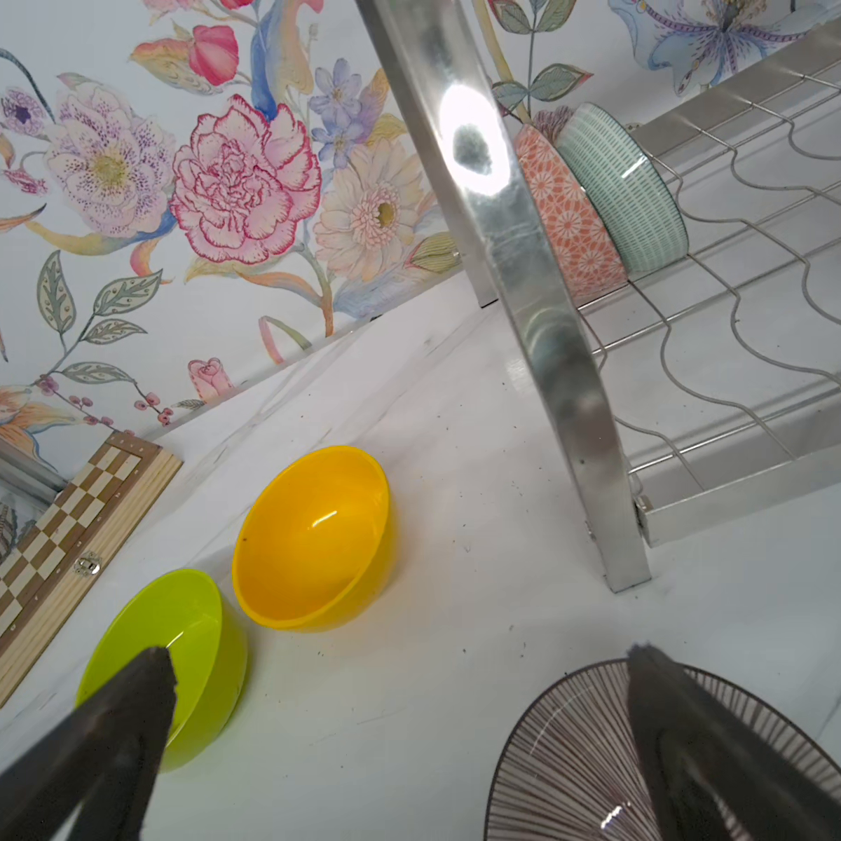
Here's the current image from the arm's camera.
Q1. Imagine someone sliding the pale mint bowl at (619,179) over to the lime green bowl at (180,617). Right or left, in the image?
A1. left

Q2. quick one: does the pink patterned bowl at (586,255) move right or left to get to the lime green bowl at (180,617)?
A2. left

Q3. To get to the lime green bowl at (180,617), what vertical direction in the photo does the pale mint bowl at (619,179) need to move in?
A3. down

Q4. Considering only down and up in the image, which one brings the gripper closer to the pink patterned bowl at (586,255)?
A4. up

